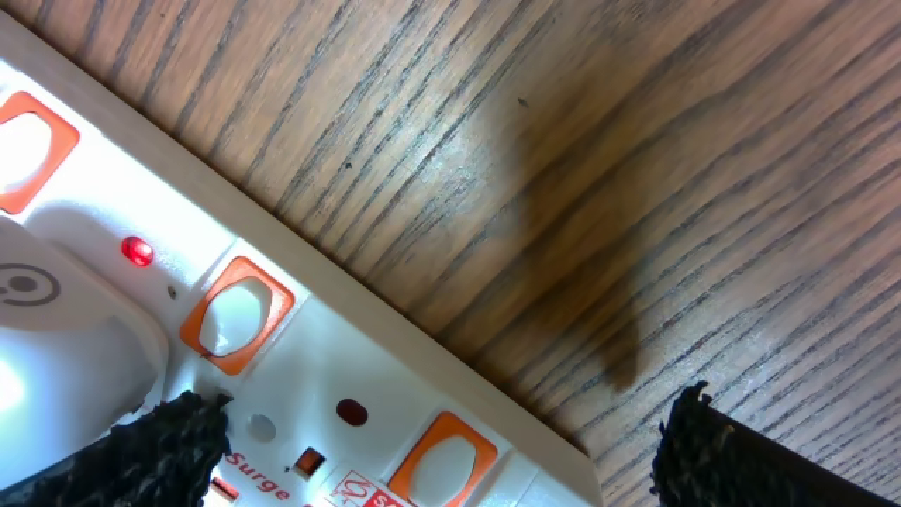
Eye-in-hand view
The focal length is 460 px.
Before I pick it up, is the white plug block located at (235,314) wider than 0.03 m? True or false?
False.

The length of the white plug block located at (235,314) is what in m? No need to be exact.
0.02

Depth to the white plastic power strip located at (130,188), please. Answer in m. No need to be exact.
0.09

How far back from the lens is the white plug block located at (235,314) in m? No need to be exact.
0.09

